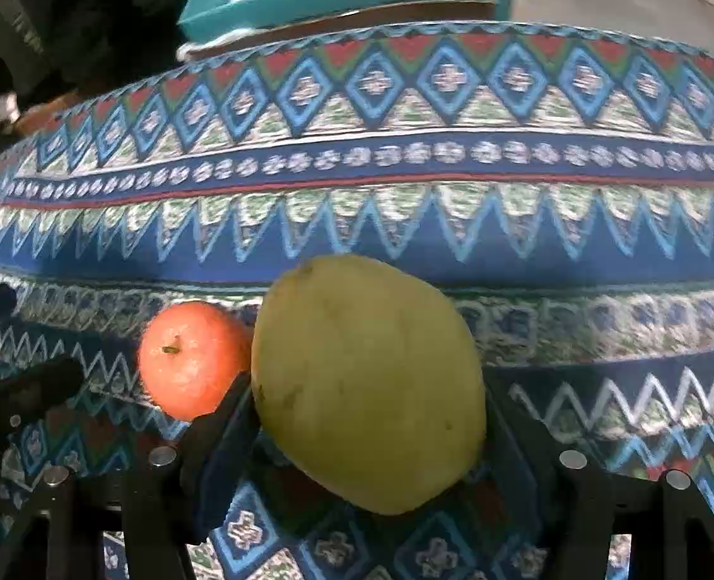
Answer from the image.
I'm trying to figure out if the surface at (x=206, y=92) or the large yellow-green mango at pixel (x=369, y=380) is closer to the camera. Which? In the comparison between the surface at (x=206, y=92) and the large yellow-green mango at pixel (x=369, y=380), the closer to the camera is the large yellow-green mango at pixel (x=369, y=380).
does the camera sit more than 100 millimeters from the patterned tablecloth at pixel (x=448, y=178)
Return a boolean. true
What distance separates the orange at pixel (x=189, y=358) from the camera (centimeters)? The camera is separated from the orange at pixel (x=189, y=358) by 11.7 centimeters.
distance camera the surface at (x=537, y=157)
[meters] The range from the camera to the surface at (x=537, y=157) is 0.153 meters.
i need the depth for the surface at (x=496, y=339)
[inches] The surface at (x=496, y=339) appears at a camera distance of 5.4 inches.
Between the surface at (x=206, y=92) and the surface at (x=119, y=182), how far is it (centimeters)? Measured in 3D, the distance from the surface at (x=119, y=182) to the surface at (x=206, y=92) is 7.7 centimeters.
